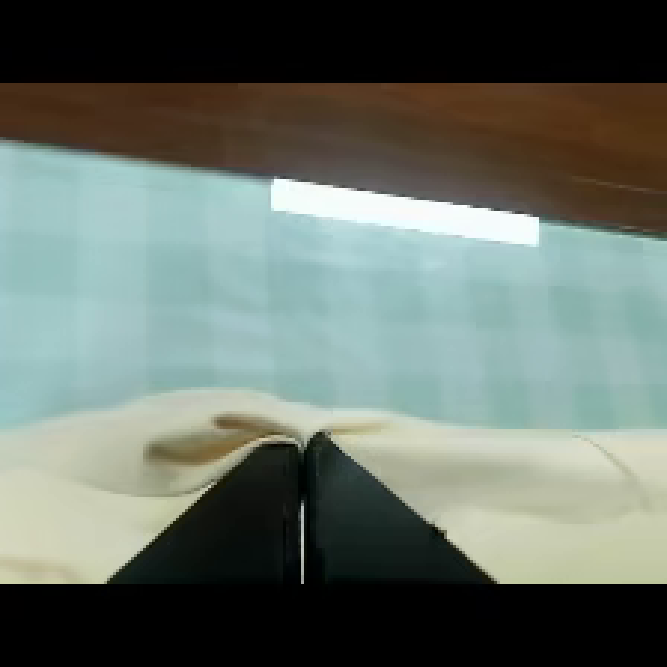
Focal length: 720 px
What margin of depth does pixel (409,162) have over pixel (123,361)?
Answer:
14.5 cm
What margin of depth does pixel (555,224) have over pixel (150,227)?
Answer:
14.5 cm
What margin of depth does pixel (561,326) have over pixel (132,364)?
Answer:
14.3 cm
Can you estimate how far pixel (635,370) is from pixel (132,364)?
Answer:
39.5 cm
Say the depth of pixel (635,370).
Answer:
56.9 cm
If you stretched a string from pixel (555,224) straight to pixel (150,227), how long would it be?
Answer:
33.6 cm
